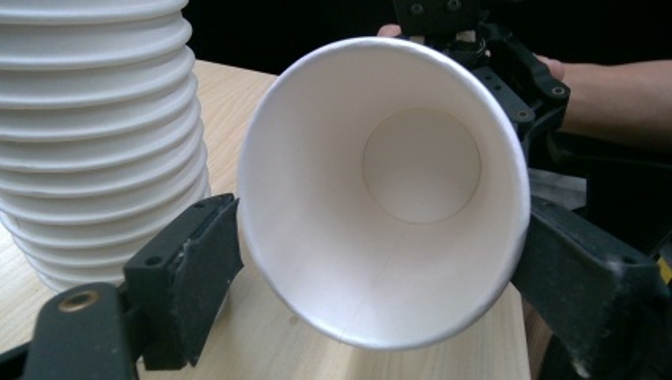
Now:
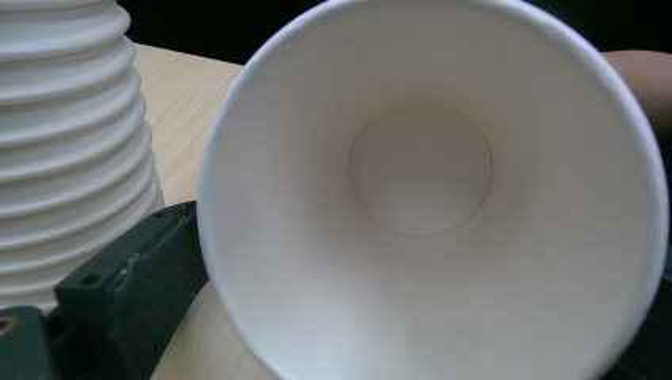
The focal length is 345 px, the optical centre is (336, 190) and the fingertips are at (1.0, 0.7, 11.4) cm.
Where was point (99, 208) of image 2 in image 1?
[156, 193]
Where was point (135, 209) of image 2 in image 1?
[188, 198]
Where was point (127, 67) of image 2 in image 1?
[187, 73]
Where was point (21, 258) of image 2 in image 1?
[89, 235]
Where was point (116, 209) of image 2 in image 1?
[170, 196]
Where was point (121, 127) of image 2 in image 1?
[180, 126]
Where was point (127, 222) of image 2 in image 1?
[180, 210]
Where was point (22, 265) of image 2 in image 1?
[95, 242]
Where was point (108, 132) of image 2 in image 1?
[169, 129]
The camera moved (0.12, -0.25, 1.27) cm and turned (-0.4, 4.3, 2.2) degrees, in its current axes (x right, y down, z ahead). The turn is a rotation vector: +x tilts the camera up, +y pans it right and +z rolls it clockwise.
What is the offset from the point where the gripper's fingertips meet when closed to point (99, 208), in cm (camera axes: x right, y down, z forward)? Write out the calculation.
Match in image 1: (156, 193)
Lens distortion: small
With the camera's turn undone = (156, 193) rotated by (0.4, -4.3, -2.2) degrees = (122, 198)
Shift in x = 122 - 99 = 23 px
Pixels from centre = 122 - 336 = -214 px
Depth = (focal length × move right - pixels from centre × move ahead) / shift = (345 × 0.12 - (-214) × 1.27) / 23 = (41.4 - (-271.78)) / 23 = 313.18 / 23 = 13.6 cm
Right of the camera = (x - centre x) × depth / focal length = (99 - 336) × 13.6 / 345 = -9.3 cm
Down from the camera = (y - centre y) × depth / focal length = (208 - 190) × 13.6 / 345 = 0.7 cm
From the fingertips = (right, down, depth) - fingertips = (-9.3, 0.7, 13.6) - (1.0, 0.7, 11.4) = (-10.3, 0.0, 2.2) cm
Between the fingers? no
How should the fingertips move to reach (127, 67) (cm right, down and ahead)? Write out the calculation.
Match in image 1: (187, 73)
Lens distortion: small
With the camera's turn undone = (187, 73) rotated by (0.4, -4.3, -2.2) degrees = (150, 72)
Shift in x = 150 - 127 = 23 px
Pixels from centre = 150 - 336 = -186 px
Depth = (focal length × move right - pixels from centre × move ahead) / shift = (345 × 0.12 - (-186) × 1.27) / 23 = (41.4 - (-236.22)) / 23 = 277.62 / 23 = 12.1 cm
Right of the camera = (x - centre x) × depth / focal length = (127 - 336) × 12.1 / 345 = -7.3 cm
Down from the camera = (y - centre y) × depth / focal length = (67 - 190) × 12.1 / 345 = -4.3 cm
From the fingertips = (right, down, depth) - fingertips = (-7.3, -4.3, 12.1) - (1.0, 0.7, 11.4) = (-8.3, -5.0, 0.7) cm
Between the fingers? no
